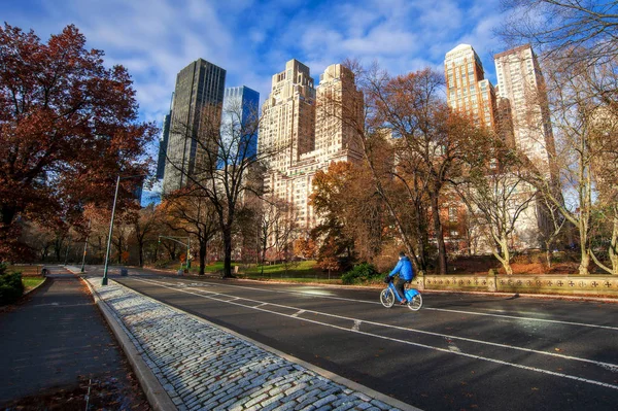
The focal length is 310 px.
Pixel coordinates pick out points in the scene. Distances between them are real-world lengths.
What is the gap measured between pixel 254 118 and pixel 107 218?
18.0 metres

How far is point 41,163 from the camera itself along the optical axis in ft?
48.5

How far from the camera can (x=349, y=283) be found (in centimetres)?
2589

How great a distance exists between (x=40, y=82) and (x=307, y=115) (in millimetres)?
18013

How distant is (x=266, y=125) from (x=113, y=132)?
23667 mm

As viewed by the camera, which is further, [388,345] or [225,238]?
[225,238]

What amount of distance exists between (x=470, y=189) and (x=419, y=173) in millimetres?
8226

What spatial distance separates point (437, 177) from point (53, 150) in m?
22.7

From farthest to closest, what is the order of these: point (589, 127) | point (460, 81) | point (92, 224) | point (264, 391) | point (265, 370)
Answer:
point (92, 224) > point (460, 81) > point (589, 127) > point (265, 370) > point (264, 391)

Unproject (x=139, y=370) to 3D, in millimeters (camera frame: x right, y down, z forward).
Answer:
(-2746, 2670, 5031)

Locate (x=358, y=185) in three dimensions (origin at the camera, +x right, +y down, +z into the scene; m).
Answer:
(4.17, -1.63, 25.89)

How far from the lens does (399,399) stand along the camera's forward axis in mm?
3842

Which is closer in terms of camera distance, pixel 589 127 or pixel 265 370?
pixel 265 370

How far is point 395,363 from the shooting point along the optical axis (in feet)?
17.2

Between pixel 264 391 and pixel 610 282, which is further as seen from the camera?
pixel 610 282

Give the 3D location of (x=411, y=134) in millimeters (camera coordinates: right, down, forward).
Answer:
(7313, -5071, 22156)

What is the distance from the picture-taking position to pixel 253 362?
5.02m

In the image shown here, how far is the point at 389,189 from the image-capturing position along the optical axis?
26.7m

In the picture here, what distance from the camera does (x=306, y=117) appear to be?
30047 mm

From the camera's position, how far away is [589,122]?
51.8ft

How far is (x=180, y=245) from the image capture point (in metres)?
77.8

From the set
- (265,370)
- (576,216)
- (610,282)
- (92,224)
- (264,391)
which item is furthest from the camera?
(92,224)

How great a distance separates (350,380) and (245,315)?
21.8ft
